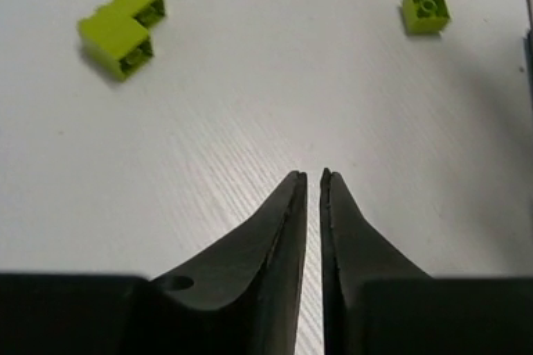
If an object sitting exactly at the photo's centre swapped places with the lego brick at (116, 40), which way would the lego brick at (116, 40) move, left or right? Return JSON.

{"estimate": "right"}

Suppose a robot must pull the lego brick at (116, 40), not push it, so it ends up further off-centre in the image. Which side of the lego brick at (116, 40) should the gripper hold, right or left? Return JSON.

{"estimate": "left"}

